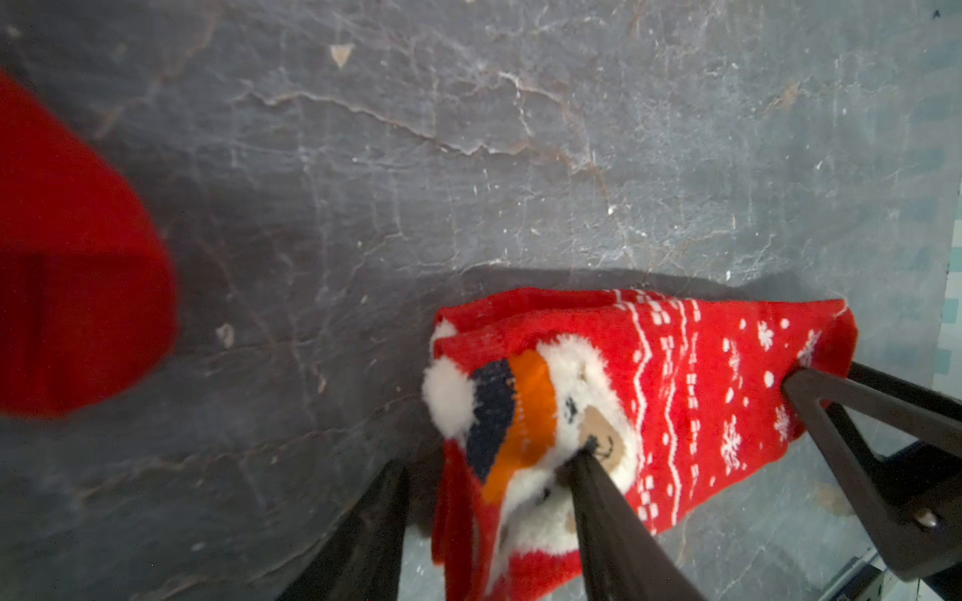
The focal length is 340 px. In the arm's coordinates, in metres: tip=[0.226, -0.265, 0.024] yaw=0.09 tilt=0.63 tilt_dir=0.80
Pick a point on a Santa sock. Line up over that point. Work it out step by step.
Santa sock: at (646, 378)
Where the gripper would land: (485, 482)
Offset right in the picture ≈ 0.054 m
Offset up in the picture ≈ 0.023 m
Picture right, in the arm's axes = (cos(yaw), sin(yaw)) = (cos(0.09), sin(0.09)) = (0.996, 0.090)
Picture up, in the arm's axes = (-sin(yaw), cos(yaw)) = (-0.090, 0.996)
Move = offset right · picture right + offset up · picture up = 0.054 · (0.996, 0.090) + 0.023 · (-0.090, 0.996) = (0.052, 0.028) m
Target = tip + move = (0.226, -0.265) + (0.052, 0.028) = (0.278, -0.237) m
Distance to move = √(0.052² + 0.028²) = 0.059 m
Lined up to begin with (within 0.02 m)? 0.059 ≥ 0.02, so no
